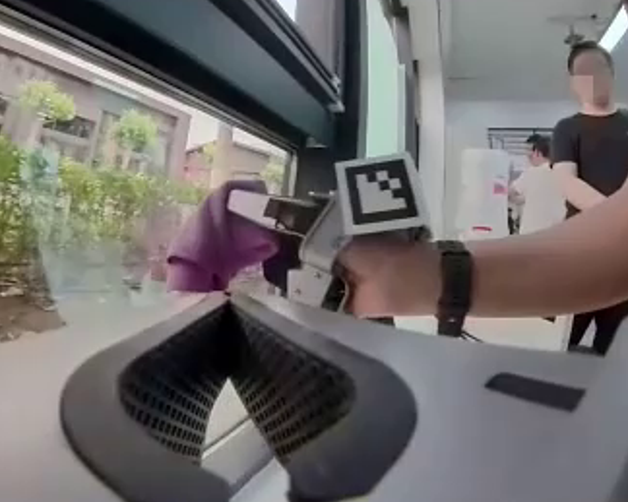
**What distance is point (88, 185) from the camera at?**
21 centimetres

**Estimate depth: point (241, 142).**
38 centimetres

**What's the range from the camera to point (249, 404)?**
11 centimetres

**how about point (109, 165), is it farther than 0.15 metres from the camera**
yes

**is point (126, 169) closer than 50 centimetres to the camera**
yes

